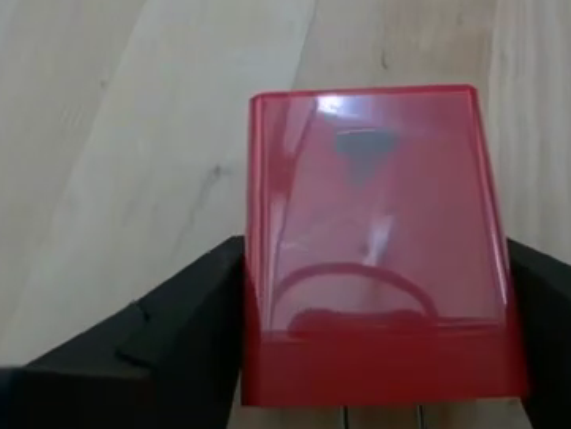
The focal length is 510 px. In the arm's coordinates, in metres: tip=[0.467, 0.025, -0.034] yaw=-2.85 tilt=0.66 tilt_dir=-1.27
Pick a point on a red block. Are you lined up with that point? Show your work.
Red block: pixel (377, 238)
Where the gripper would land if it went straight down: (363, 253)
Gap right in the picture ≈ 0.001 m
Gap up in the picture ≈ 0.000 m
Picture right, in the arm's axes = (cos(yaw), sin(yaw)) = (cos(-2.85), sin(-2.85)) = (-0.958, -0.287)
Picture up, in the arm's axes = (-sin(yaw), cos(yaw)) = (0.287, -0.958)
Move = gap right × picture right + gap up × picture up = 0.001 × (-0.958, -0.287) + 0.000 × (0.287, -0.958) = (-0.001, 0.000) m
New position = tip + move = (0.467, 0.025) + (-0.001, 0.000) = (0.466, 0.025) m
Distance to move = √((-0.001)² + 0.000²) = 0.001 m
Lined up (within 0.02 m)? 0.001 < 0.02, so yes
